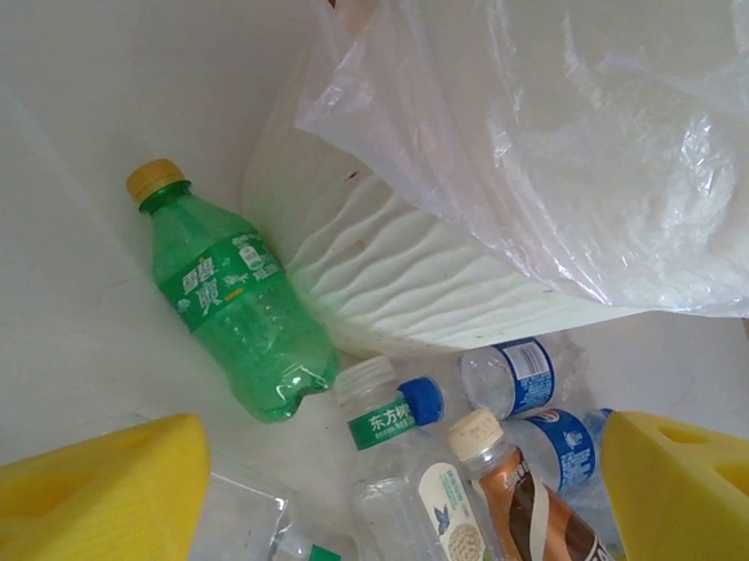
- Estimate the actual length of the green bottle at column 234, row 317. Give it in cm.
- Roughly 15.5 centimetres.
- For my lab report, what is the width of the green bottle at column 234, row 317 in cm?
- Roughly 6.0 centimetres.
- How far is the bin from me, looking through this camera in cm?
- Roughly 23.7 centimetres.
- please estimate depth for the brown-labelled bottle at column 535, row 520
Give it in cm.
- Roughly 27.6 centimetres.
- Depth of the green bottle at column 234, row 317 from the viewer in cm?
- Roughly 26.5 centimetres.
